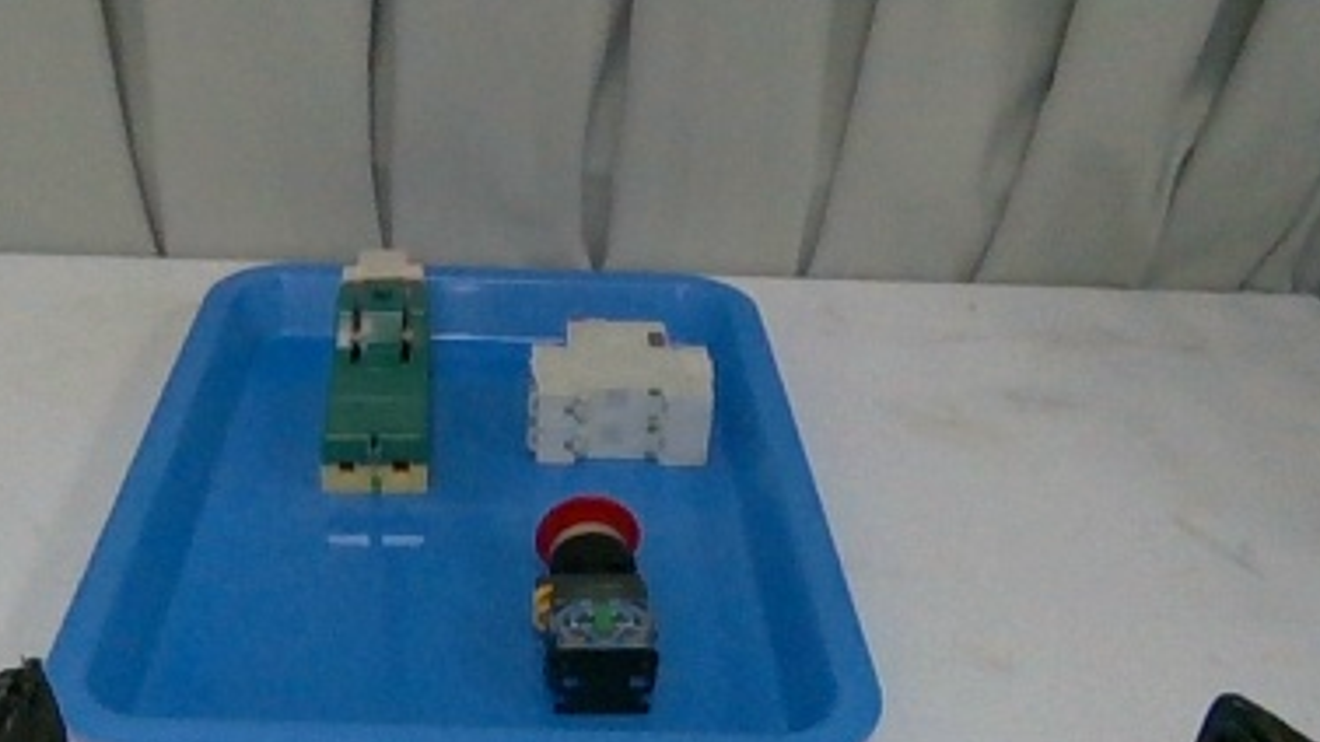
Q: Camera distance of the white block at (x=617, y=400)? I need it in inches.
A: 22.9 in.
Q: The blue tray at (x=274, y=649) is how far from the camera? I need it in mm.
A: 493 mm.
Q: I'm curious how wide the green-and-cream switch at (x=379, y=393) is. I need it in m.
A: 0.041 m.
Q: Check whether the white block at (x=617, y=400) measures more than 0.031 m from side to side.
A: Yes.
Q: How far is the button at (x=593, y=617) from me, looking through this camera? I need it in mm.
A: 460 mm.
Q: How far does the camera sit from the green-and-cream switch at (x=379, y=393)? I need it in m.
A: 0.582 m.
